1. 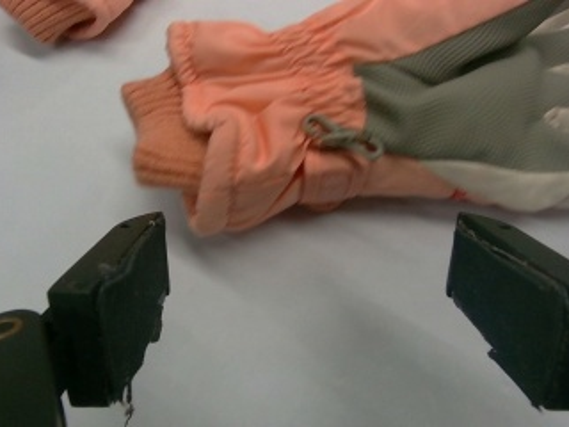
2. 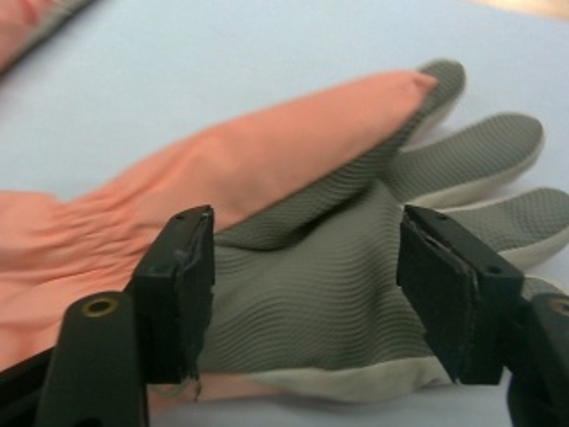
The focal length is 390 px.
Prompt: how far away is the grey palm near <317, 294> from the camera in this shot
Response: Approx. 94mm

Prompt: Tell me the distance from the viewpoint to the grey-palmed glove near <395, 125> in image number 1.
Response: Approx. 131mm

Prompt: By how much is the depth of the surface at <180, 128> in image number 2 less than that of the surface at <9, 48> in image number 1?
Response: 35mm

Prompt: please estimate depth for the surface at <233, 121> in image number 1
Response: Approx. 126mm

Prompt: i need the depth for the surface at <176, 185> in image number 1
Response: Approx. 133mm

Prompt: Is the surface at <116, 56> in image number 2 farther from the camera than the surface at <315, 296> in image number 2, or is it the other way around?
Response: The surface at <116, 56> in image number 2

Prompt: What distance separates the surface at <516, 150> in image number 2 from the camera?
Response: Approx. 132mm

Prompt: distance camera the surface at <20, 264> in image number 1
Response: Approx. 158mm

